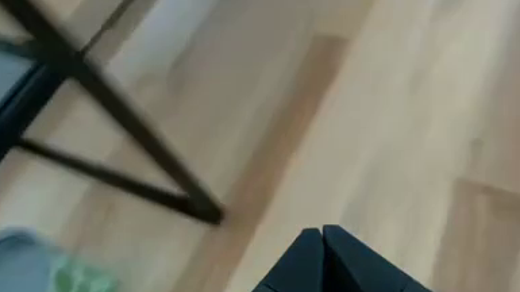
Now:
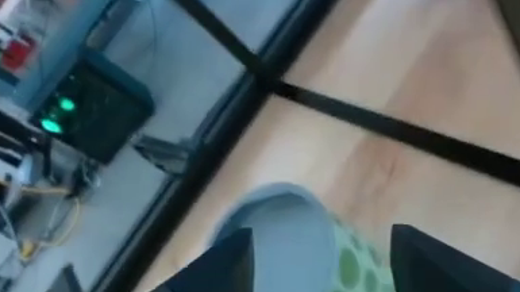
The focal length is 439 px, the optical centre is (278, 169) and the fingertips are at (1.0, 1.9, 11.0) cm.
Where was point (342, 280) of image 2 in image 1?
out of view
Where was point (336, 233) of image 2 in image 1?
[54, 261]
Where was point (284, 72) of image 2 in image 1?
[24, 129]
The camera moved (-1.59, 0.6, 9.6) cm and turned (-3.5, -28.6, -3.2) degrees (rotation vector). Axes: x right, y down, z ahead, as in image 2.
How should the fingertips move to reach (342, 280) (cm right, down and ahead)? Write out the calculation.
In image 1: out of view, so can't triangulate
Depth by eye ≈ 14.4 cm
Right of the camera = (x - centre x) * depth / focal length = (342 - 278) * 14.4 / 439 = 2.1 cm
Down from the camera = (y - centre y) * depth / focal length = (280 - 169) * 14.4 / 439 = 3.6 cm
From the fingertips = (right, down, depth) - fingertips = (2.1, 3.6, 14.4) - (1.0, 1.9, 11.0) = (1.1, 1.7, 3.4) cm
Between the fingers? no
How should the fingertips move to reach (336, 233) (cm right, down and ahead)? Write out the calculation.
In image 1: (54, 261)
Lens distortion: small
Without the rotation = (54, 261) rotated by (3.5, 28.6, 3.2) degrees = (287, 219)
Shift in x = 287 - 336 = -49 px
Pixels from centre = 287 - 278 = 9 px
Depth = (focal length * move right - pixels from centre * move ahead) / shift = (439 * (-1.59) - 9 * 9.6) / (-49) = (-698.01 - 86.4) / (-49) = -784.41 / (-49) = 16.0 cm
Right of the camera = (x - centre x) * depth / focal length = (336 - 278) * 16.0 / 439 = 2.1 cm
Down from the camera = (y - centre y) * depth / focal length = (233 - 169) * 16.0 / 439 = 2.3 cm
From the fingertips = (right, down, depth) - fingertips = (2.1, 2.3, 16.0) - (1.0, 1.9, 11.0) = (1.1, 0.4, 5.0) cm
Between the fingers? no
